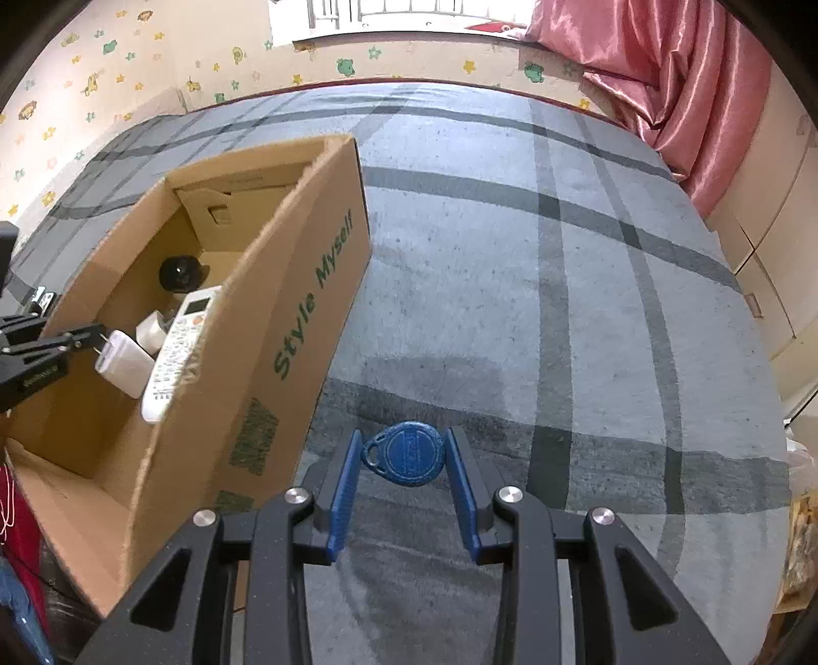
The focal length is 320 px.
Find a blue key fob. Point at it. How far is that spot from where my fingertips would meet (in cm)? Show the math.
Where the fingertips would meet: pixel (406, 442), depth ≈ 12.9 cm
Blue key fob: pixel (407, 453), depth ≈ 11.8 cm
Ahead = object depth - fingertip depth = 11.8 - 12.9 = -1.1 cm
Right of the fingertips ≈ 0.0 cm
Down from the fingertips ≈ 0.1 cm
Distance = √(ahead² + right² + down²) = √((-1.1)² + 0.0² + 0.1²) = 1.1 cm
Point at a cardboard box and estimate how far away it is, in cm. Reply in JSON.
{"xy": [274, 218], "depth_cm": 12.5}
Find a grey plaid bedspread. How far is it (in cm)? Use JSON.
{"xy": [549, 301], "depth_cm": 24.3}
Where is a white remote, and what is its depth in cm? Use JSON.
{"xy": [185, 329], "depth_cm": 21.9}
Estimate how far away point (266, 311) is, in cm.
12.7
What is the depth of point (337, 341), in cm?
22.2
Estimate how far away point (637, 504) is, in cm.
15.3
